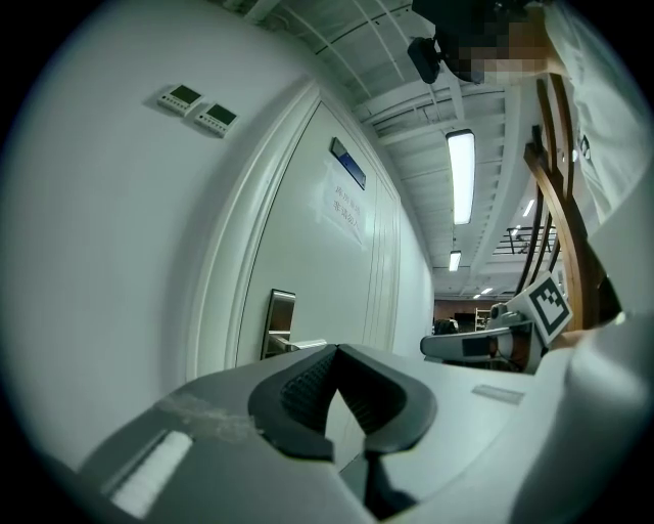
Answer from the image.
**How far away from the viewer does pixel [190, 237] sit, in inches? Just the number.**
8.9

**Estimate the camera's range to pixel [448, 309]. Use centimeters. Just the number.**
453.0

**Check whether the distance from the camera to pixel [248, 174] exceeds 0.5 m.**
Nope.

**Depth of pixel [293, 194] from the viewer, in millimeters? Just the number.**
423

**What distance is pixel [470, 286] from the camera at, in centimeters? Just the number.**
364.0

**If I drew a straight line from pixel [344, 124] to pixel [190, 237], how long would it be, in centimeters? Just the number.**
88.9

